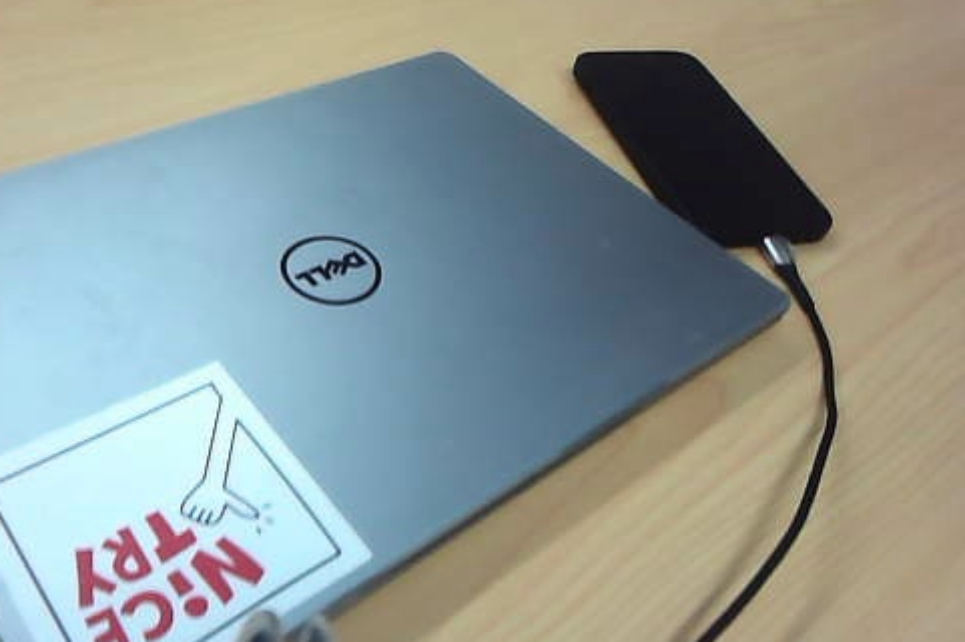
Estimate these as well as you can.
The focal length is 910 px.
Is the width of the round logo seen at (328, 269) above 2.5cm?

yes

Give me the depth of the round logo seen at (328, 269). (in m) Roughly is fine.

Roughly 0.36m from the viewpoint.

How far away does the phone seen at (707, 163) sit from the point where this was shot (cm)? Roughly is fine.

It's 47cm away.

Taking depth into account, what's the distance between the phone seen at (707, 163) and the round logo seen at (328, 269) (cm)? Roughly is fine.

I'd say 23cm.

